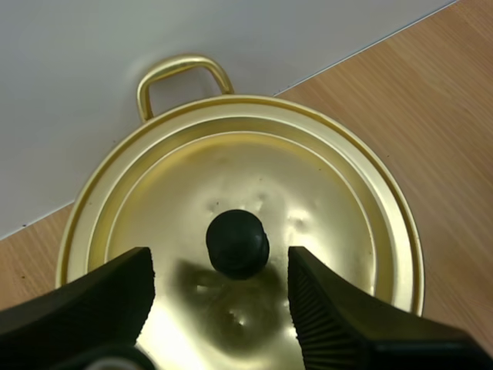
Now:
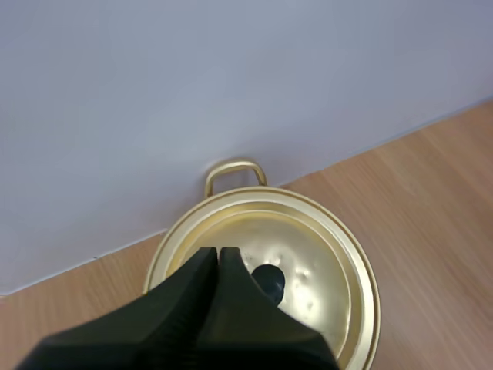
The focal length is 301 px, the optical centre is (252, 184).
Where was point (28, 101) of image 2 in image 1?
out of view
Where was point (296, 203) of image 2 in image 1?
[281, 115]
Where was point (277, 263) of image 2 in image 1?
[258, 207]
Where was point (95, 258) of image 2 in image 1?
[24, 227]
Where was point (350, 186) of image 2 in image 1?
[359, 93]
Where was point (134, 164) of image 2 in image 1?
out of view
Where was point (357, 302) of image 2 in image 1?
[384, 252]
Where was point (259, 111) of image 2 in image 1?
out of view
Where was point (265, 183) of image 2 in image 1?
[231, 90]
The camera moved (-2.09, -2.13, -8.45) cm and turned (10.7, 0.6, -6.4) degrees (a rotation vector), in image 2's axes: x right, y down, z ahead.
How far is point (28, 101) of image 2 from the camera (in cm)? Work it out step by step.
In image 1: out of view, so can't triangulate
Estimated depth: about 13.3 cm
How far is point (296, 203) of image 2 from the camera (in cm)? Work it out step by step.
In image 1: (281, 115)
Lens distortion: small
With the camera's turn undone = (281, 115) rotated by (-10.7, -0.6, 6.4) degrees = (281, 176)
Parallax in y = 176 - 203 = -27 px
Pixels from centre = 176 - 184 = -8 px
Depth = (focal length * move down - pixels from centre * move ahead) / parallax = (301 * (-2.13) - (-8) * (-8.45)) / (-27) = (-641.13 - 67.6) / (-27) = -708.73 / (-27) = 26.2 cm
